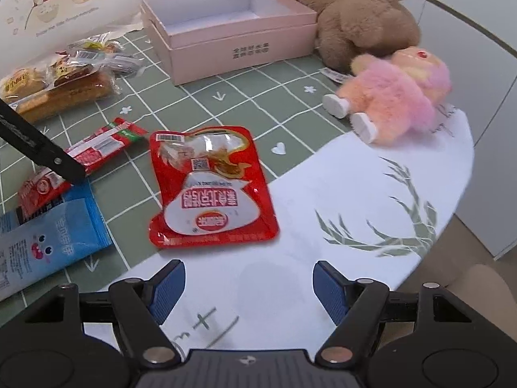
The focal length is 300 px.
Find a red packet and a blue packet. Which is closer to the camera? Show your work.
Red packet: pixel (216, 200), depth ≈ 23.2 cm
Blue packet: pixel (13, 251), depth ≈ 19.7 cm
Comparison: 19.7 < 23.2
Closer to the camera: blue packet
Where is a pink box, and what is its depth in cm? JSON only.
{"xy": [205, 29], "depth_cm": 30.0}
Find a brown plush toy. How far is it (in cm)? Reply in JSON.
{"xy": [356, 22], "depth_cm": 29.5}
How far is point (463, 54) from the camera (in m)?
0.78
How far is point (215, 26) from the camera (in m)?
0.30
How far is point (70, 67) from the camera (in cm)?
33.5
